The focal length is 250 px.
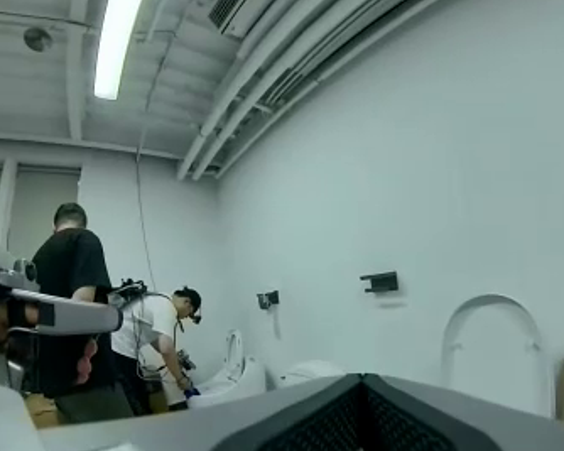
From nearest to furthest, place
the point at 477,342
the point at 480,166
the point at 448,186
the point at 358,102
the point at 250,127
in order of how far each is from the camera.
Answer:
the point at 477,342 → the point at 480,166 → the point at 448,186 → the point at 358,102 → the point at 250,127

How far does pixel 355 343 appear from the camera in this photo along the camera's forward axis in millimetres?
1351

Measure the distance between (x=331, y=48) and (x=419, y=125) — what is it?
921 mm

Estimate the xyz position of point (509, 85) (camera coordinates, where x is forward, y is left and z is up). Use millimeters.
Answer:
(718, -884, 637)

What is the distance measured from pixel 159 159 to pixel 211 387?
100.57 inches

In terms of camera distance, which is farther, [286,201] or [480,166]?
[286,201]

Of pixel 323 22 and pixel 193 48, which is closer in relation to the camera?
pixel 323 22

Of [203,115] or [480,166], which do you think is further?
[203,115]

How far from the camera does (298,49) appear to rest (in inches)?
58.41

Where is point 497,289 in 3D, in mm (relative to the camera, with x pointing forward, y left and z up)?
(724, -818, -245)

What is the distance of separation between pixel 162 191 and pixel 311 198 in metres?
2.051

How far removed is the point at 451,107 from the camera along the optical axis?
949 millimetres

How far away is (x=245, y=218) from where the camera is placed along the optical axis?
2.629 m

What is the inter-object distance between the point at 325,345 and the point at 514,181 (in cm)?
145.7

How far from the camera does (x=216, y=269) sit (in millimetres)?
3048

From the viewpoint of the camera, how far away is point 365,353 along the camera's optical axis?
4.198 ft

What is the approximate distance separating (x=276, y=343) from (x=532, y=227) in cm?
203.6

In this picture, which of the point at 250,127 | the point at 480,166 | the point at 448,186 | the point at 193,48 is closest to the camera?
the point at 480,166

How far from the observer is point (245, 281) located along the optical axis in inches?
101.55

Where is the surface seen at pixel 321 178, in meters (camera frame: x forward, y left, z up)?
(1.692, -0.254, 0.318)

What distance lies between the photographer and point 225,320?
2.873 meters

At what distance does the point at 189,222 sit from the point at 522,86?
3184 millimetres

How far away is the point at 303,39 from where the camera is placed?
1.414 meters
